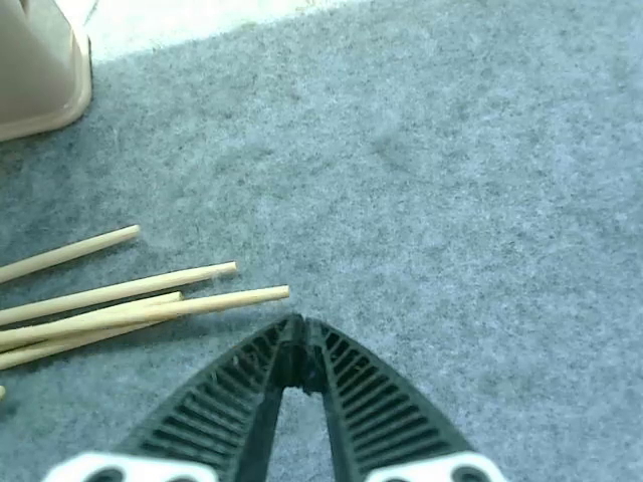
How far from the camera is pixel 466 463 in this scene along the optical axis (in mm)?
73

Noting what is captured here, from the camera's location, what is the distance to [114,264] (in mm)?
181

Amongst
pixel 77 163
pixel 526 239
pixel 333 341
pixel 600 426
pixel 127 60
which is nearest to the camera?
pixel 333 341

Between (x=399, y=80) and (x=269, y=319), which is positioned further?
(x=399, y=80)

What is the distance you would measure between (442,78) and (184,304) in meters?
0.154

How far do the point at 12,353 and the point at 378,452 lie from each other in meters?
0.148

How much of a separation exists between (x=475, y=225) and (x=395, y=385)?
0.103 meters

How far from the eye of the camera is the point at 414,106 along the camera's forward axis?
208 mm

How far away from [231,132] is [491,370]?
14.7 centimetres

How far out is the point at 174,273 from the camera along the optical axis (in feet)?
0.571

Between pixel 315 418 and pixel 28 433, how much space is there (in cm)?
10.0

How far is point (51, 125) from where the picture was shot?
0.687 feet

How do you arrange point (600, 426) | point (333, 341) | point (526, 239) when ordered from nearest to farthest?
point (333, 341)
point (600, 426)
point (526, 239)

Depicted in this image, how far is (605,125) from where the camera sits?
0.199 meters

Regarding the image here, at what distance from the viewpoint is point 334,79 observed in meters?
0.217

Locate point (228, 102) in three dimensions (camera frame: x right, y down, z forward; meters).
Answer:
(-0.049, -0.065, 0.214)

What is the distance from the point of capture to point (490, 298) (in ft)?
0.555

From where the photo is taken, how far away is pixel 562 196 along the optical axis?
0.185 m

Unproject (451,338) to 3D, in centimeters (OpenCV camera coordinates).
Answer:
(4.3, 3.5, 16.4)

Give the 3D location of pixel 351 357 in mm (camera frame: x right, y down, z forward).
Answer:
(4, 28, 110)

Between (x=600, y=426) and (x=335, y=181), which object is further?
(x=335, y=181)

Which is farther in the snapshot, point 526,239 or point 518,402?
point 526,239

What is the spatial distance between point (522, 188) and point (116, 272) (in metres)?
0.168
